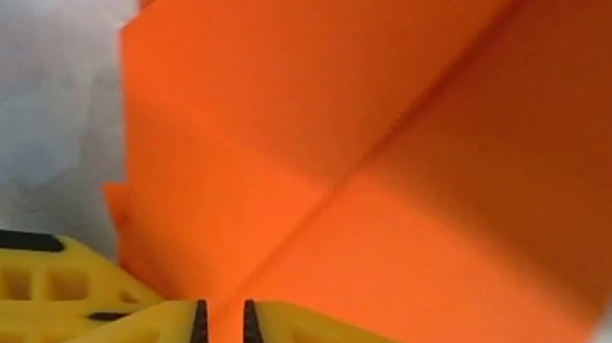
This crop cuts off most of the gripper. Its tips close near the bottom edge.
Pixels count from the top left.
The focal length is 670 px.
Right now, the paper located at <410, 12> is 0.052 m from the gripper tips.
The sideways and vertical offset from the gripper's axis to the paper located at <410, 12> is 0.026 m to the right and 0.039 m up.
